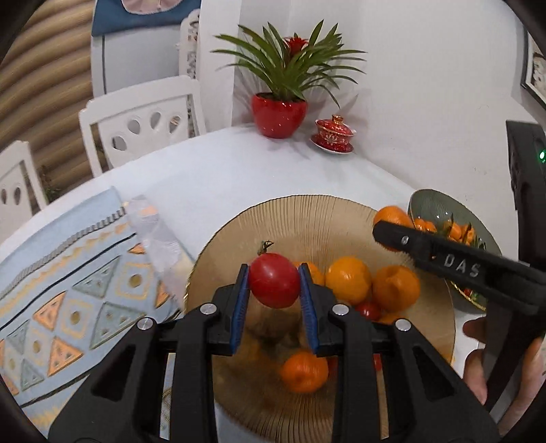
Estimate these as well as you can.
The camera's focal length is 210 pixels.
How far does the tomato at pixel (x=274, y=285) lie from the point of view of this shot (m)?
Around 0.102 m.
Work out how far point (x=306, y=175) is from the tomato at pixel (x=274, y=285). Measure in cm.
Around 35.6 cm.
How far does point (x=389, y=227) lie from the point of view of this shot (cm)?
Around 13.4 cm.
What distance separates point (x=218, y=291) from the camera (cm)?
Around 9.2 cm.
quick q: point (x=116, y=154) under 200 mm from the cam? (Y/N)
N.
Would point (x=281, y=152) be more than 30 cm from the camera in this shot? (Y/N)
Y.
